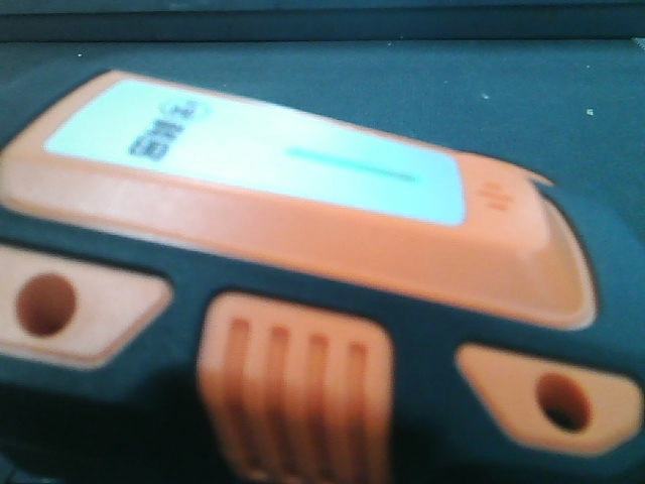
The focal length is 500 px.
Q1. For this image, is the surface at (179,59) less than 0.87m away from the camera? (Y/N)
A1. Y

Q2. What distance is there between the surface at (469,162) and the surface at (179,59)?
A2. Around 595mm, point to point.

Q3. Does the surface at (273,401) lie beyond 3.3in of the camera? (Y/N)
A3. N

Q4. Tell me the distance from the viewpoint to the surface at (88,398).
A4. Somewhere near 48mm.

